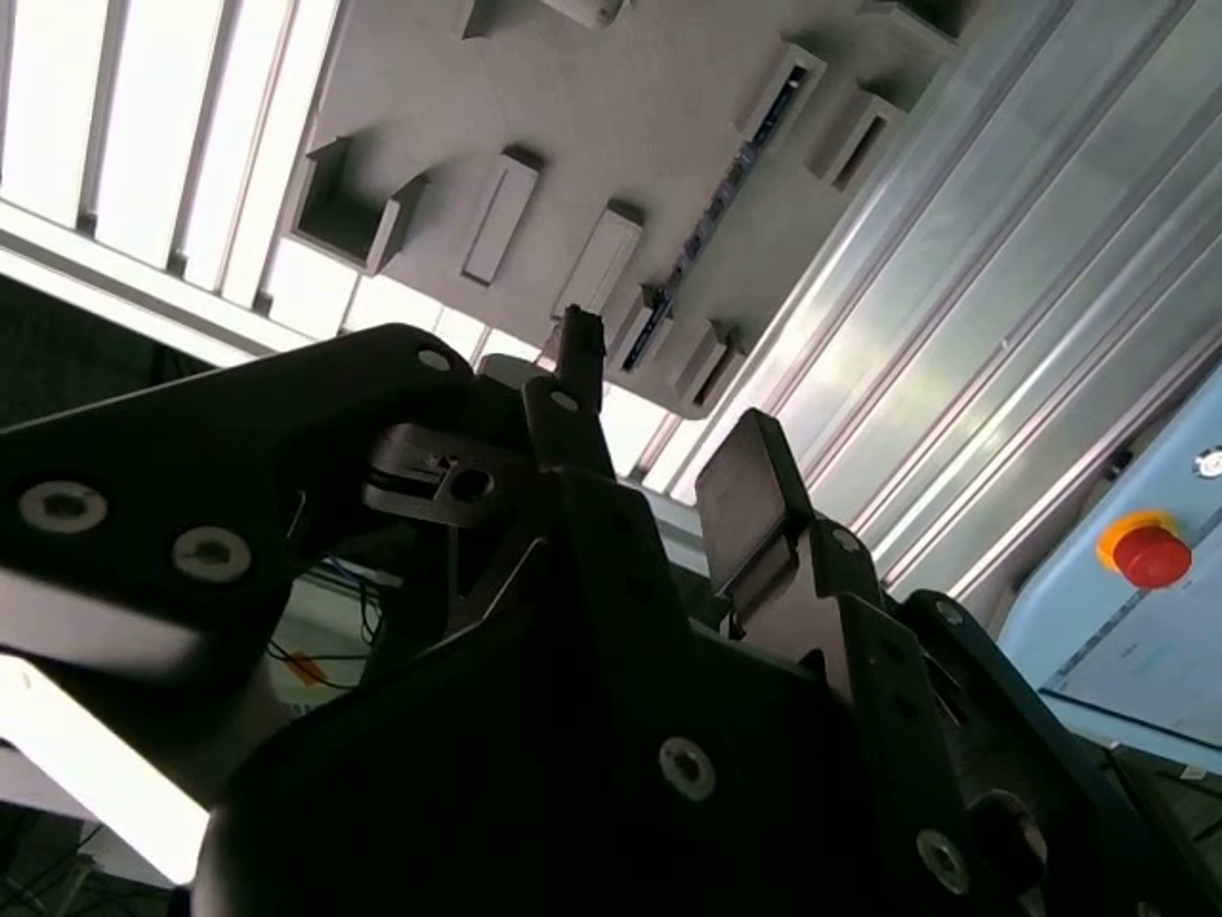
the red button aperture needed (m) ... 0.03
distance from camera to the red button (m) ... 0.35
